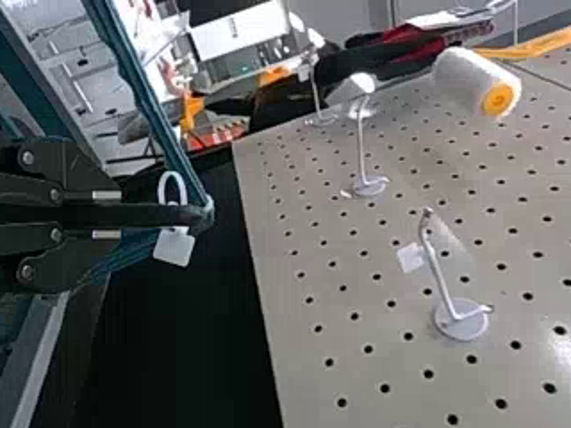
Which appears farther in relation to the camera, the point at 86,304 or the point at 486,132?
the point at 86,304

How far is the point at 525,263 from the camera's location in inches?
11.47

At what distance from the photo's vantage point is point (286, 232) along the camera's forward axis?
1.282 ft

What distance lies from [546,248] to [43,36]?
244.0cm

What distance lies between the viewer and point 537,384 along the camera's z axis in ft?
0.75

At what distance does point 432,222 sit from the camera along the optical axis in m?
0.35

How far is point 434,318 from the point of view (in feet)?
0.91

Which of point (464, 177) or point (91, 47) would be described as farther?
point (91, 47)

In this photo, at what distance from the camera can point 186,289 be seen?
0.49 m

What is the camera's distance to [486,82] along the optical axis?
31.5 centimetres

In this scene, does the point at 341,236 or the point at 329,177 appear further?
the point at 329,177

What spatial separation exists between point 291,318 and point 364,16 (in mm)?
4824

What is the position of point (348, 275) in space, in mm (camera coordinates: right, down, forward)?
(53, 52, 326)

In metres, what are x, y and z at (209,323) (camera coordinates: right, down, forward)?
(-0.087, 0.126, 0.442)

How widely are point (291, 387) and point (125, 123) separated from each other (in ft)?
1.26

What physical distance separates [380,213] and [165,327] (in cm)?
28.9

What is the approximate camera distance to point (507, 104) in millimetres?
323

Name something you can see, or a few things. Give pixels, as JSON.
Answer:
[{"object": "white tag", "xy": [175, 246]}]
